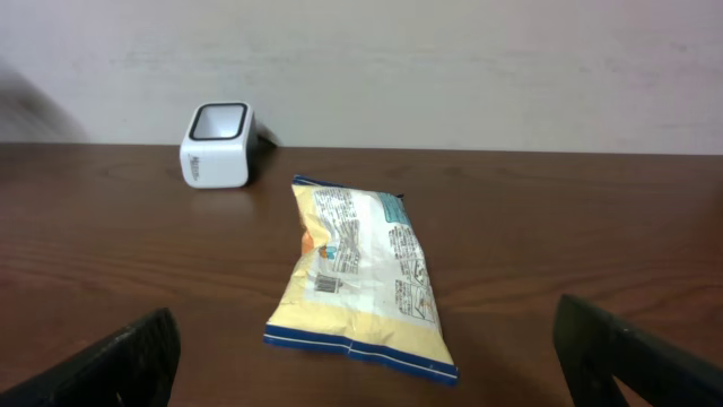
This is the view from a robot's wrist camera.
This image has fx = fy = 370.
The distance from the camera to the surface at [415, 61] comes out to 54 centimetres.
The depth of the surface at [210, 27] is 54 centimetres.
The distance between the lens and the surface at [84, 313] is 31 centimetres.
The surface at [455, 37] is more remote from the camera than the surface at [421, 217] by 8 centimetres.
